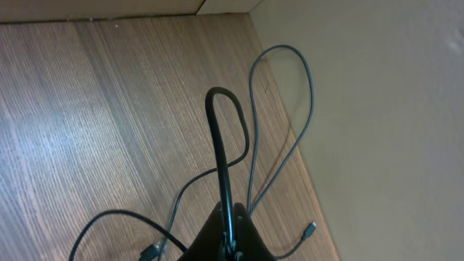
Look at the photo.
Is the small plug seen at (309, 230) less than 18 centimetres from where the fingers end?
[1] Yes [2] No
2
